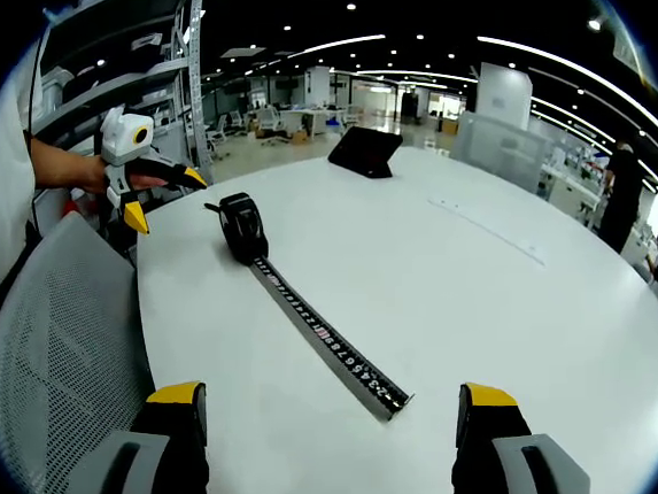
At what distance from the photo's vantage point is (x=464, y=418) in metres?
0.070

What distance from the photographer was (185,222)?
1.442ft

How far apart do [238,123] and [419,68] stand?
4.335 meters

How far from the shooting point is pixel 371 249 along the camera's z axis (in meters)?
0.335

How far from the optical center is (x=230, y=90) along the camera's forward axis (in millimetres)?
4490

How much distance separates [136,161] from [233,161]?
3.265 meters

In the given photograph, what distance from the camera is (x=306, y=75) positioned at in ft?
15.257

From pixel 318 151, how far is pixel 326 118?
122.1 centimetres

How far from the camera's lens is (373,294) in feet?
0.875

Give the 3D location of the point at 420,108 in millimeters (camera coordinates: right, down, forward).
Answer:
(2065, -3213, 4653)

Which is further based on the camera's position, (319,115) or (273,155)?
(319,115)

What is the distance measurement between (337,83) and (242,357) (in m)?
6.099

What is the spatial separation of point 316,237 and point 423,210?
0.712ft

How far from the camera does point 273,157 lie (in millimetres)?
3117

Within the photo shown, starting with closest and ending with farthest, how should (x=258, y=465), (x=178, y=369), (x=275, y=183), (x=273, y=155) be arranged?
(x=258, y=465) < (x=178, y=369) < (x=275, y=183) < (x=273, y=155)

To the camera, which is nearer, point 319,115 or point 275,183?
point 275,183

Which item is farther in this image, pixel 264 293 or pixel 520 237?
pixel 520 237

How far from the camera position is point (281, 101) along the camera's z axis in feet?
16.599

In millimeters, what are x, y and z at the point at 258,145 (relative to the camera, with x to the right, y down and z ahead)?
(-1213, -1784, 3866)

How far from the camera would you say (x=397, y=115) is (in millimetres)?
4768

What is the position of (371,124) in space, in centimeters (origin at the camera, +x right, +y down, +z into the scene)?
(81.8, -241.9, 431.6)

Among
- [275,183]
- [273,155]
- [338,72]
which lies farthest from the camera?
[338,72]

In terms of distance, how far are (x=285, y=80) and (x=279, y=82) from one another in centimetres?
14.2
